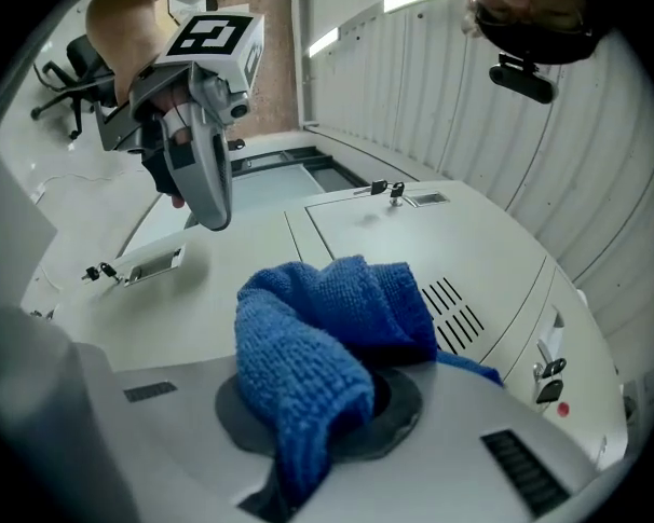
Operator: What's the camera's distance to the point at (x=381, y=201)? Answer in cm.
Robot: ~24.3 cm
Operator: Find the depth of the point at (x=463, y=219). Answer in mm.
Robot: ~222 mm
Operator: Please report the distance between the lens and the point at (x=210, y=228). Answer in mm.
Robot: ~123 mm
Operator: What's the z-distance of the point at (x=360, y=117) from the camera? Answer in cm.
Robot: ~180.3 cm
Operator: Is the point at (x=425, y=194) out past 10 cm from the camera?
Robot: Yes
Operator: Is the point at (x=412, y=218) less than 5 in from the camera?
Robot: No
